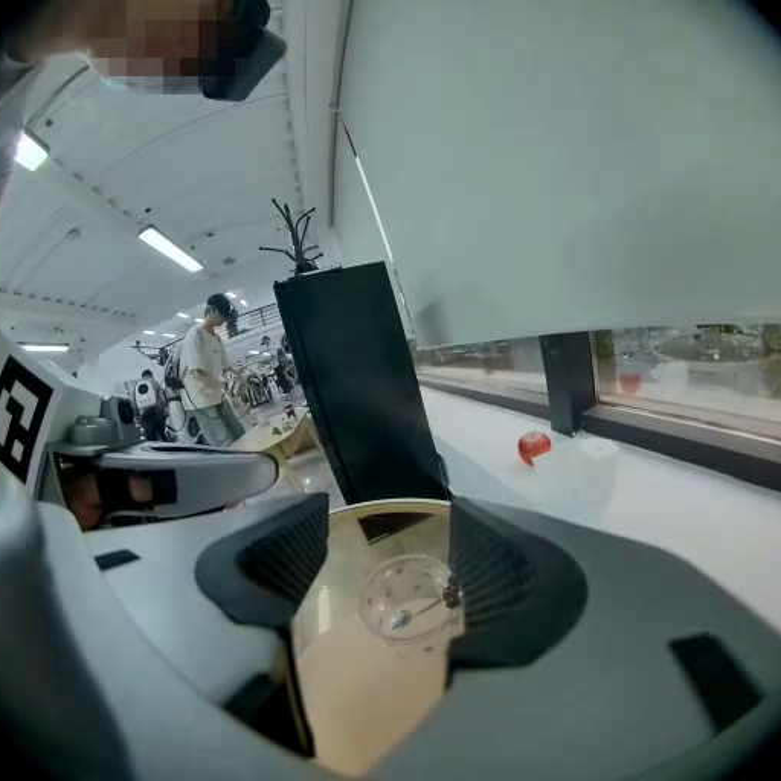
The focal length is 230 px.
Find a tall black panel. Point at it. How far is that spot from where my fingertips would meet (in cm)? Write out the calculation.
Where the fingertips would meet: at (375, 495), depth: about 10.7 cm
Tall black panel: at (353, 380), depth: about 78.7 cm
Forward = object depth - fingertip depth = 78.7 - 10.7 = 68.0 cm
Right of the fingertips: about -11.8 cm
Down from the fingertips: about -7.5 cm
Total distance = sqrt(forward^2 + right^2 + down^2) = sqrt(68.0^2 + (-11.8)^2 + (-7.5)^2) = 69.4 cm
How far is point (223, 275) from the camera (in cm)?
335.8
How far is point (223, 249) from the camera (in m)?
2.76
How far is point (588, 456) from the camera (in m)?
0.32
